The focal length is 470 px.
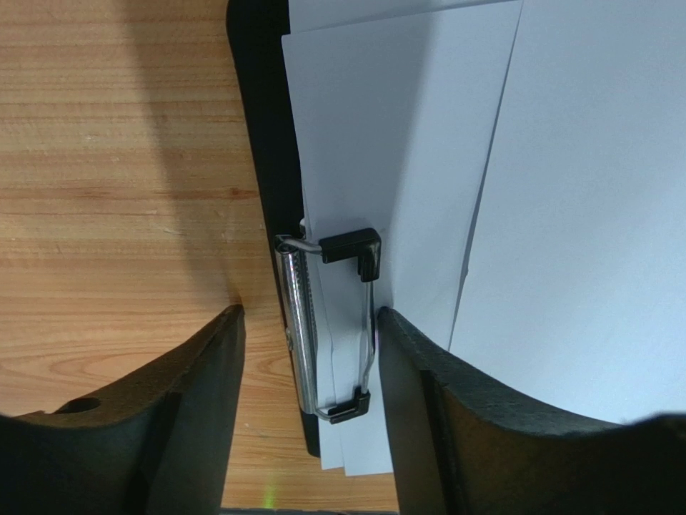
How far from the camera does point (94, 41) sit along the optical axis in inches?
3.55

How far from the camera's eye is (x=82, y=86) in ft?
0.317

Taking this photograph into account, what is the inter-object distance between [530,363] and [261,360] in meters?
0.098

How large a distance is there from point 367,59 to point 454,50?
1.7 cm

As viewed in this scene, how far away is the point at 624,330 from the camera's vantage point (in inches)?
6.31

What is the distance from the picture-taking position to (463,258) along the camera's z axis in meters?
0.136

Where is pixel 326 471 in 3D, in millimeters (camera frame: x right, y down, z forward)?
(-9, 116, 248)

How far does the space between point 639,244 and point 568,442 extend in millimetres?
111

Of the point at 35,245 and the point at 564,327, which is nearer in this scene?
the point at 35,245

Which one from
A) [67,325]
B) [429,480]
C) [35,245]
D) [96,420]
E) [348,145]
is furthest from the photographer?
[67,325]

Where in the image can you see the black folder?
(264,129)

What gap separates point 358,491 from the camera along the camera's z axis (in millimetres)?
270

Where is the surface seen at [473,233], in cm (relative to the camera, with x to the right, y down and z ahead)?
(3.5, -0.7, 13.0)

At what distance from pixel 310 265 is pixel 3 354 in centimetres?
12.9

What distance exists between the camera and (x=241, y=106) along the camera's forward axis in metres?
0.101

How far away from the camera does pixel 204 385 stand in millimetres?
90

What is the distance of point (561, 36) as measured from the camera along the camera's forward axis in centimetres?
9.3

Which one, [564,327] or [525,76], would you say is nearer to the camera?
[525,76]
